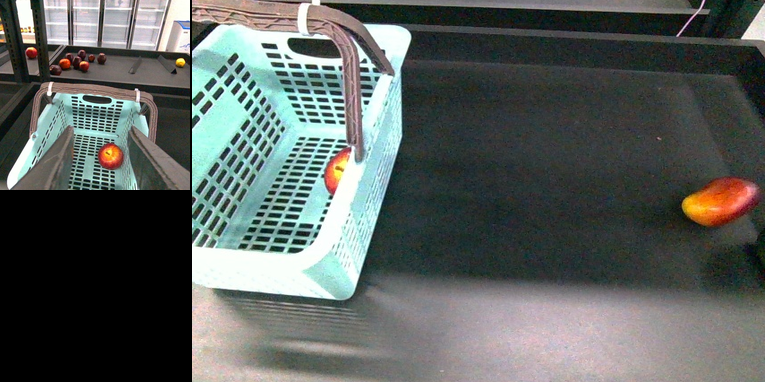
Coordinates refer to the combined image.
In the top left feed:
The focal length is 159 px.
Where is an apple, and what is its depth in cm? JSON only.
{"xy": [110, 156], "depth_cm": 48.7}
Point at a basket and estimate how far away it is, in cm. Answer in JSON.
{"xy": [89, 115], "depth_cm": 58.7}
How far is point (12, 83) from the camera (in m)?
0.883
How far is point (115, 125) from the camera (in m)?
0.595
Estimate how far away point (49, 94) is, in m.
0.366
